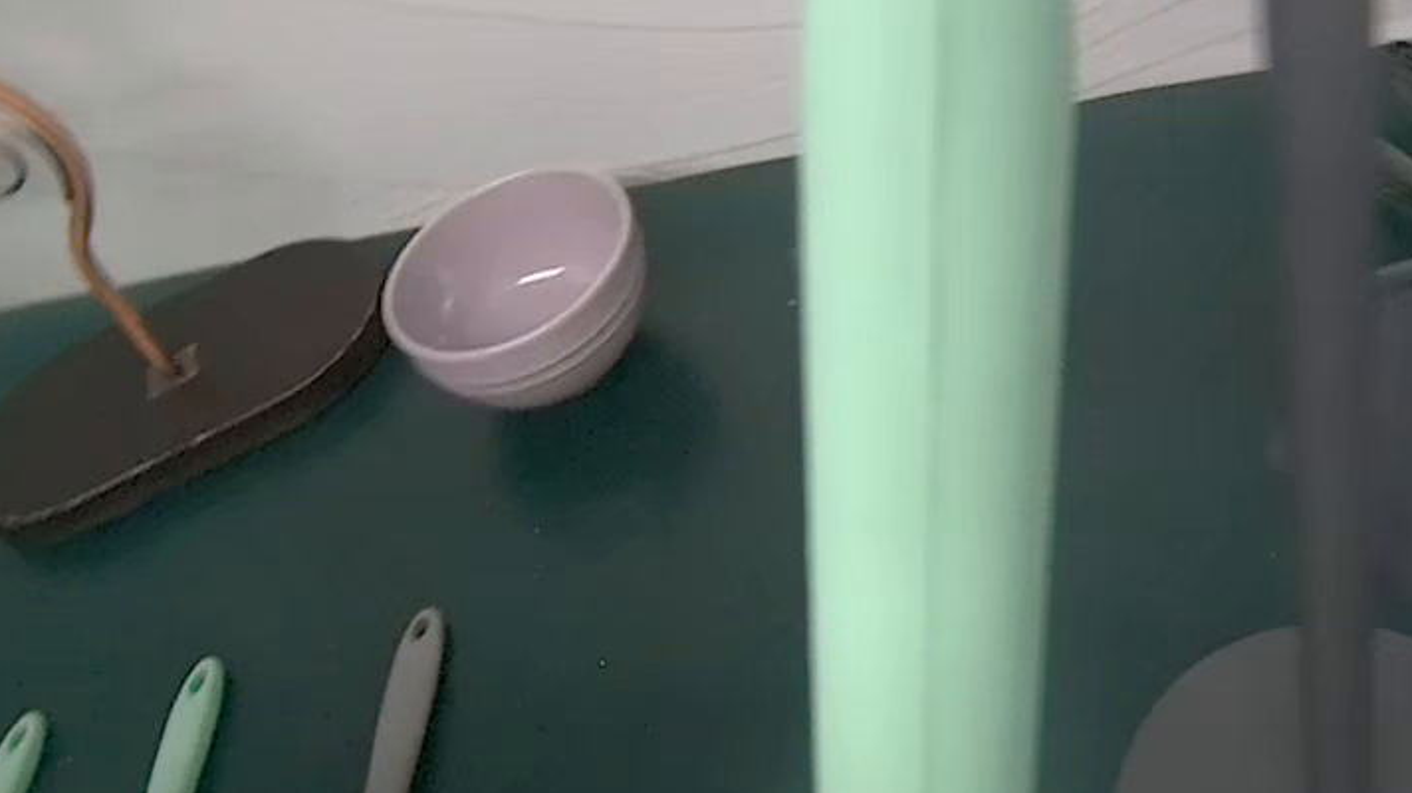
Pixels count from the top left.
- 10 in of clearance, enough for the lilac bowl?
A: Yes
B: No
- A: Yes
- If I'm looking through this camera, how far away is the lilac bowl?
A: 25 in
B: 13 in
C: 6 in
- A: 25 in
